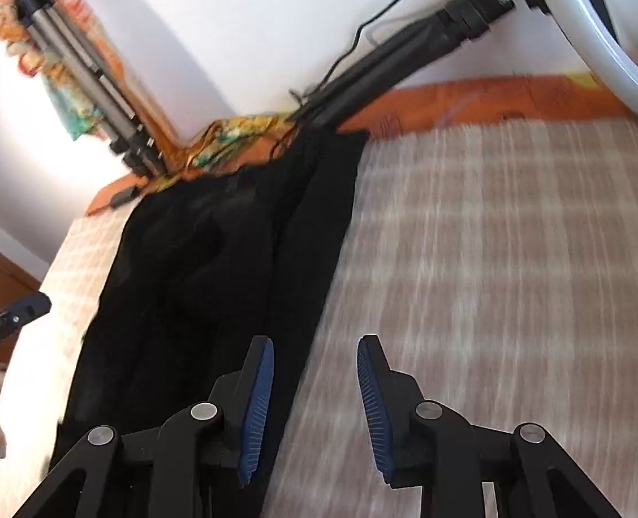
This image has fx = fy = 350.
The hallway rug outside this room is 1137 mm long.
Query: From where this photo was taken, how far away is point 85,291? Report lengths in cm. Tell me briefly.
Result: Point 85,291 lies at roughly 33.2 cm from the camera.
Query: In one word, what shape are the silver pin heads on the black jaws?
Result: Round
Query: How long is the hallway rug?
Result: 1137 mm
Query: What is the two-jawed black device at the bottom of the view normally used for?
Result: It is used for gripping and picking up objects.
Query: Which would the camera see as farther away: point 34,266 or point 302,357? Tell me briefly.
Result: Looking at point 34,266 and point 302,357, the one further back is point 34,266.
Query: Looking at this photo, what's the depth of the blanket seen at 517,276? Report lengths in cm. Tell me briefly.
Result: The blanket seen at 517,276 sits 14.1 cm from the camera.
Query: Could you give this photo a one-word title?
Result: Bedroom
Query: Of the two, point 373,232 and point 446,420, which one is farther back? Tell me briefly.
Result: Given point 373,232 and point 446,420, the farther one from the lens is point 373,232.
